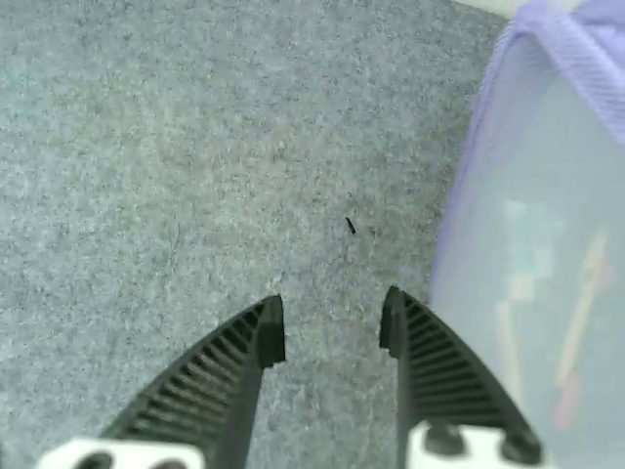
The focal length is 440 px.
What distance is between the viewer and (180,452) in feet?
0.241

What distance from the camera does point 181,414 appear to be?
0.289 ft

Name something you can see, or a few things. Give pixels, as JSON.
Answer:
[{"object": "pouch wall", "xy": [532, 245]}]

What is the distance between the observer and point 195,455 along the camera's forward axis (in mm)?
74

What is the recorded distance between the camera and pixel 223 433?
0.083 metres

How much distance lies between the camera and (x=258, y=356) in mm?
116

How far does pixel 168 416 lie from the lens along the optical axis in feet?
0.284

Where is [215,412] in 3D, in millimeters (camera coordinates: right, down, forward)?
(-18, 36, 89)

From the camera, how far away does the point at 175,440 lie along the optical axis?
81 millimetres

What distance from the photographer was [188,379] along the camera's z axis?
0.098 m

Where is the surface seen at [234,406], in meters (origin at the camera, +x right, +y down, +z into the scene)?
(-0.014, 0.036, 0.092)
